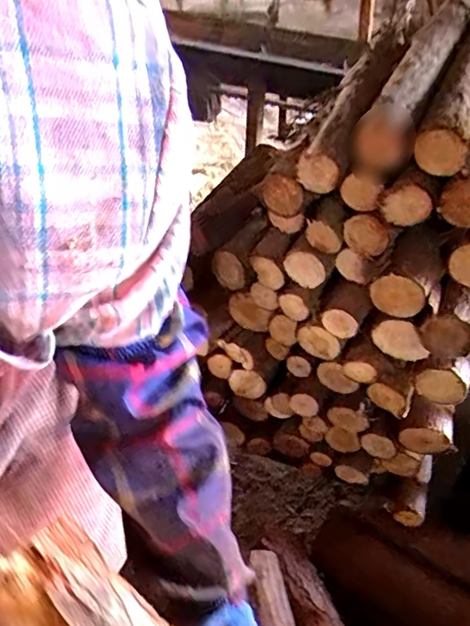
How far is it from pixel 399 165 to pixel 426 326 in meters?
0.226

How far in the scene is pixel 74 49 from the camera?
186 mm

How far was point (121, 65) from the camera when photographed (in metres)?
0.199

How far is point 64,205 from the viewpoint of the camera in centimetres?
19.8

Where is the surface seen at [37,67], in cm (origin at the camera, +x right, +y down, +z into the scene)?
(-7.0, -8.7, 18.2)

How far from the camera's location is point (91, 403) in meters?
0.369

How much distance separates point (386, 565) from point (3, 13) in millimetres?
1192

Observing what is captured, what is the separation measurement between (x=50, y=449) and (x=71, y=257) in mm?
437

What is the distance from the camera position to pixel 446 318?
0.658 m

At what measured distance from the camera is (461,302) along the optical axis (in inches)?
27.04

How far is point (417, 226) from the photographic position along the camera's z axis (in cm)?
69.5

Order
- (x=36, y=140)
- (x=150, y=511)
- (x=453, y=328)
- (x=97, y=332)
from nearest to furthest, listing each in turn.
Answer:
(x=36, y=140) → (x=97, y=332) → (x=150, y=511) → (x=453, y=328)

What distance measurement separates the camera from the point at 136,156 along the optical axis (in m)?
0.208

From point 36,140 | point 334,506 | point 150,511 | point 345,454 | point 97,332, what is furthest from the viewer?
point 334,506

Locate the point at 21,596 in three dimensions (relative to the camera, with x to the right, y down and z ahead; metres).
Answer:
(-0.132, 0.176, 0.295)

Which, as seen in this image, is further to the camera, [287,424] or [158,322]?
[287,424]

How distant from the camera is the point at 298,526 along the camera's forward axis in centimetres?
123.1

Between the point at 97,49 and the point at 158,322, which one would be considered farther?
the point at 158,322

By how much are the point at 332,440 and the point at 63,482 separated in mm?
582

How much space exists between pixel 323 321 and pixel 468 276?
23.5 centimetres

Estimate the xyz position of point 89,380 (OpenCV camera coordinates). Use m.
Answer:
(-0.105, 0.049, 0.352)

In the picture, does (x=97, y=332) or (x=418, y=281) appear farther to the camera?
(x=418, y=281)

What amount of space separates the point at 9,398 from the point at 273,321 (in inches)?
20.69
